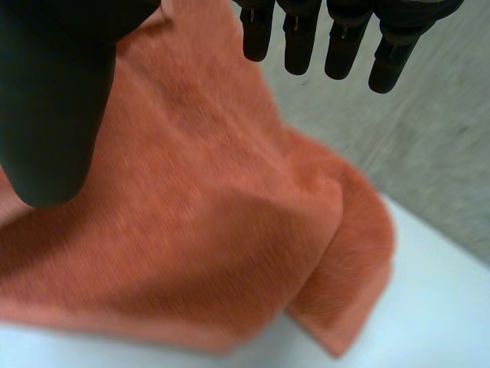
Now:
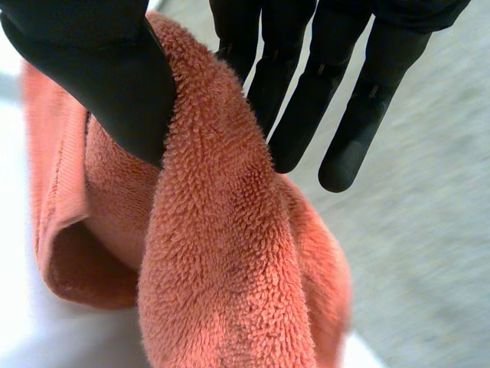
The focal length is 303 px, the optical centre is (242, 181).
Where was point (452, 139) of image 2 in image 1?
out of view
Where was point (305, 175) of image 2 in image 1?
[427, 110]
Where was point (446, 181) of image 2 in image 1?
out of view
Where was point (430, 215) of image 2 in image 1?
out of view
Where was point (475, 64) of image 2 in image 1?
out of view
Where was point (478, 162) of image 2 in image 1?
out of view
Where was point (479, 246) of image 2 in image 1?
out of view
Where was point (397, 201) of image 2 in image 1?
out of view
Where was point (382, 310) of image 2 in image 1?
out of view
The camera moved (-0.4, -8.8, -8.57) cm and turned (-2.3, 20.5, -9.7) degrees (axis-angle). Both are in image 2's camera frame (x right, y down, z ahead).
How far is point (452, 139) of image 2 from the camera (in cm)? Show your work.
Same point in image 1: out of view, so can't triangulate
Depth by eye: about 52.7 cm
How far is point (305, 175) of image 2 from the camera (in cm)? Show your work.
Same point in image 1: (427, 110)
Lens distortion: small
Corrected for the turn = (427, 110) rotated by (2.3, -20.5, 9.7) degrees = (310, 127)
Shift in y = 127 - 175 = -48 px
Pixels from centre = 127 - 181 = -54 px
Depth = (focal length * move down - pixels from centre * move ahead) / shift = (303 * (-8.8) - (-54) * (-8.57)) / (-48) = (-2666.4 - 462.78) / (-48) = -3129.18 / (-48) = 65.2 cm
